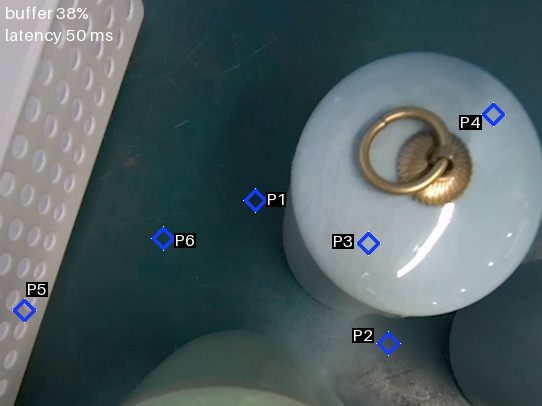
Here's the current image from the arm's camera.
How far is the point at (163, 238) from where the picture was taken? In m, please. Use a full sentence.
The point at (163, 238) is at a depth of 0.216 m.

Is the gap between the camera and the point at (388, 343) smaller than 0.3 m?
yes

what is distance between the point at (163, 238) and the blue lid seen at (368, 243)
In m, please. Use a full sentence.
The real-world distance between the point at (163, 238) and the blue lid seen at (368, 243) is approximately 0.125 m.

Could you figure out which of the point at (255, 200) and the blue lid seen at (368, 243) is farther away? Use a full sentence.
As for the point at (255, 200) and the blue lid seen at (368, 243), the farther away is the point at (255, 200).

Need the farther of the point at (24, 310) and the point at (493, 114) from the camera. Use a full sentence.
Of the point at (24, 310) and the point at (493, 114), the more remote from the camera is the point at (24, 310).

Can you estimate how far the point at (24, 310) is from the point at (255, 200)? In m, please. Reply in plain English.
Straight-line distance, the point at (255, 200) to the point at (24, 310): 0.127 m.

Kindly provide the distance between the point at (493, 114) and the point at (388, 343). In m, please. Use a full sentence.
The vector from the point at (493, 114) to the point at (388, 343) has a length of 0.119 m.

